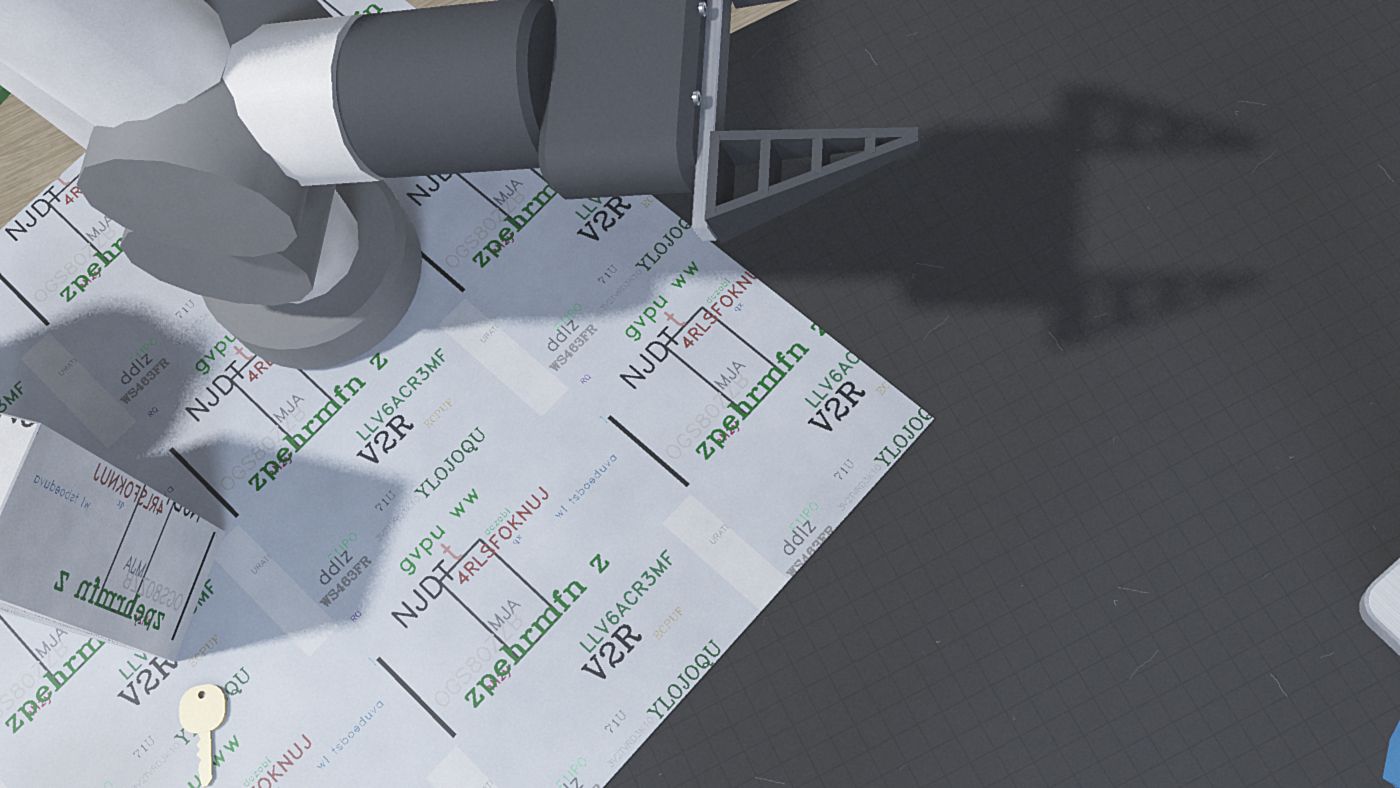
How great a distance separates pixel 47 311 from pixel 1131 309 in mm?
549

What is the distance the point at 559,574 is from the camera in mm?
663

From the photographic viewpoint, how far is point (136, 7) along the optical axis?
48.8 centimetres

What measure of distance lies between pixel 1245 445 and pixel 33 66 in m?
0.52

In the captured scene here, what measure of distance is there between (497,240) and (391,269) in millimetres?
62

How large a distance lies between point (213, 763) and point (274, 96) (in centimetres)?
31.5

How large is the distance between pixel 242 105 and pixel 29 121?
5.214 ft

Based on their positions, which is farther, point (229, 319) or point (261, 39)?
point (229, 319)

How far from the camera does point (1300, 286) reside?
0.67 metres

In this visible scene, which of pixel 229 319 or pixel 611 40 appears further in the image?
pixel 229 319

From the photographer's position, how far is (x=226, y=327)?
0.69 m

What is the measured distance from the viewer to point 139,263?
2.050 feet

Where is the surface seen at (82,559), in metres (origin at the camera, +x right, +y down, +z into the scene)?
(-0.251, 0.067, 0.579)

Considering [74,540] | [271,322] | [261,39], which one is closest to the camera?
[261,39]

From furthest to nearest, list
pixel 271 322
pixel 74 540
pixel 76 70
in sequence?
pixel 271 322, pixel 74 540, pixel 76 70

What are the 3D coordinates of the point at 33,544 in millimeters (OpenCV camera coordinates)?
(-256, 58, 546)

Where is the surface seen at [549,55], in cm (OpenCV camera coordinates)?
(-5.4, -12.0, 50.7)

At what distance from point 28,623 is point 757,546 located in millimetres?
352

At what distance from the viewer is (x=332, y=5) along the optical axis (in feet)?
2.58

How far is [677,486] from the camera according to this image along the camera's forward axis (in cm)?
67.1

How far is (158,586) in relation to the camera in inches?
25.19

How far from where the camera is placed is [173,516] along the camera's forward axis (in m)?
0.64

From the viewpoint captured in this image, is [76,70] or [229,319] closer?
[76,70]
